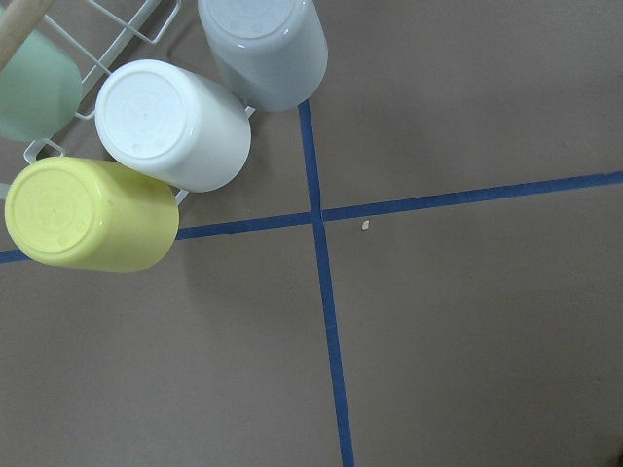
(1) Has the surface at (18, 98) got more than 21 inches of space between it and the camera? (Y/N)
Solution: N
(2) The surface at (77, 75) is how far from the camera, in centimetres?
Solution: 32.0 centimetres
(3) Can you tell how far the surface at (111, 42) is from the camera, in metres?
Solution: 0.392 metres
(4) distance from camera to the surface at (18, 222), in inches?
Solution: 9.1 inches
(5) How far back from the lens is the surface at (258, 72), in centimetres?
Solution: 25.7 centimetres
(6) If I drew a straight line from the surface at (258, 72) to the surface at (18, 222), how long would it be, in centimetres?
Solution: 15.0 centimetres
